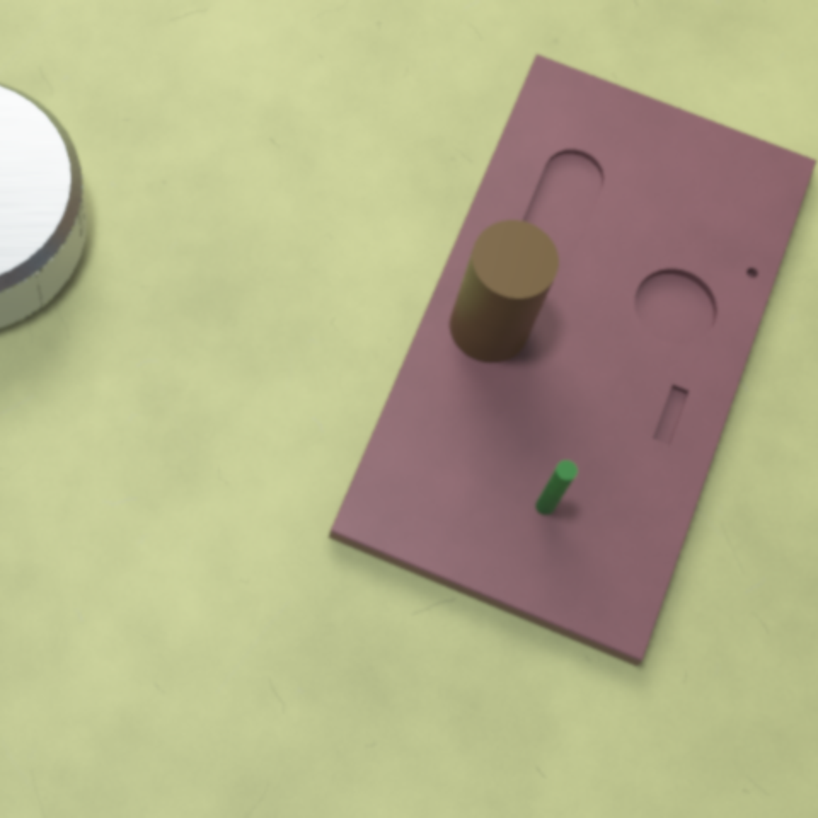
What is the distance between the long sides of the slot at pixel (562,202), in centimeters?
2.2

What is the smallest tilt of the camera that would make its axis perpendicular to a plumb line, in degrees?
67

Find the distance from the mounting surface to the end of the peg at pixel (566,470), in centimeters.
3.6

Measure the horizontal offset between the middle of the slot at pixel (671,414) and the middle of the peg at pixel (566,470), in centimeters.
5.6

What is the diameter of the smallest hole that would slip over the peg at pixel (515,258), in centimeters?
2.8

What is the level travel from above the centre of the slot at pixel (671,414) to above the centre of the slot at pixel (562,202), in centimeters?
8.6

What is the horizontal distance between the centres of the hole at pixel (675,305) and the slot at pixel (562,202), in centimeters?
5.4

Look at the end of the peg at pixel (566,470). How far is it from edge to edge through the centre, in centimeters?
0.7

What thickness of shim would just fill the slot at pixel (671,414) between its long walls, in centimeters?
0.6

